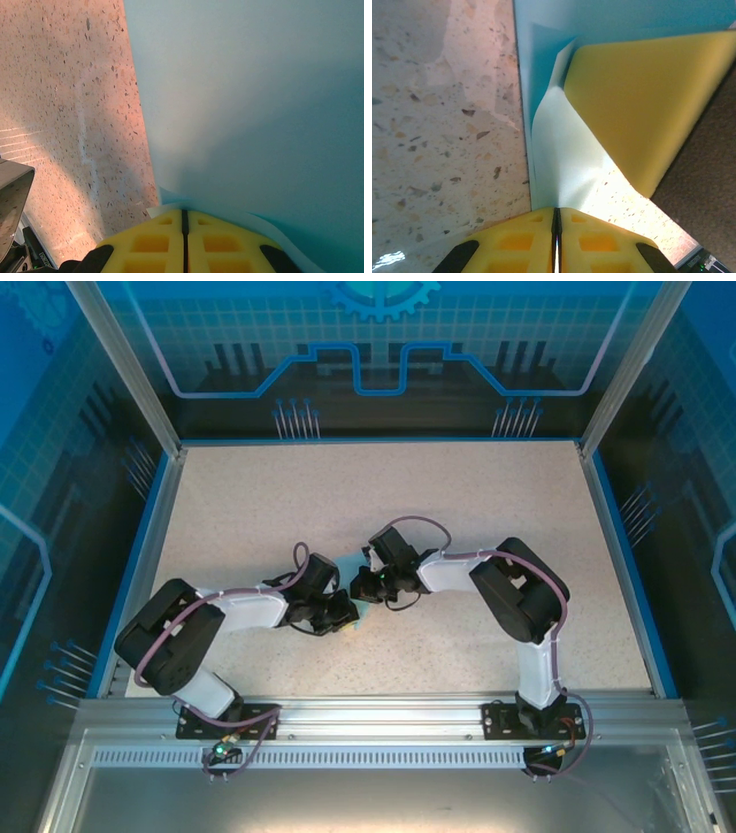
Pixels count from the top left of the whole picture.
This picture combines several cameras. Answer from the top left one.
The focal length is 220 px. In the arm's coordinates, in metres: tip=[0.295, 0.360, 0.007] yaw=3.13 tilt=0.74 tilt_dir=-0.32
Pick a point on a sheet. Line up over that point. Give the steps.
Sheet: pixel (256, 113)
Spot straight below the gripper: (188, 219)
Offset right in the picture ≈ 0.027 m
Offset up in the picture ≈ 0.048 m
Picture right, in the arm's axes = (cos(yaw), sin(yaw)) = (cos(3.13), sin(3.13)) = (-1.000, 0.012)
Picture up, in the arm's axes = (-sin(yaw), cos(yaw)) = (-0.012, -1.000)
Move = offset right * picture right + offset up * picture up = 0.027 * (-1.000, 0.012) + 0.048 * (-0.012, -1.000) = (-0.028, -0.048) m
Goal = tip + move = (0.295, 0.360) + (-0.028, -0.048) = (0.267, 0.312) m
Length of the move = sqrt((-0.028)^2 + (-0.048)^2) = 0.056 m
Lined up before moving (within 0.02 m)? 0.056 >= 0.02, so no
